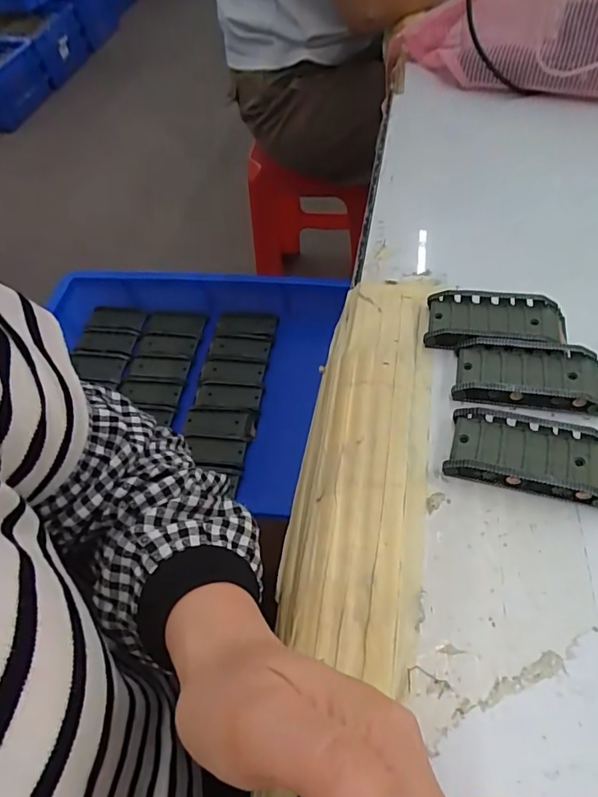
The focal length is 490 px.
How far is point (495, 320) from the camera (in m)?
0.336
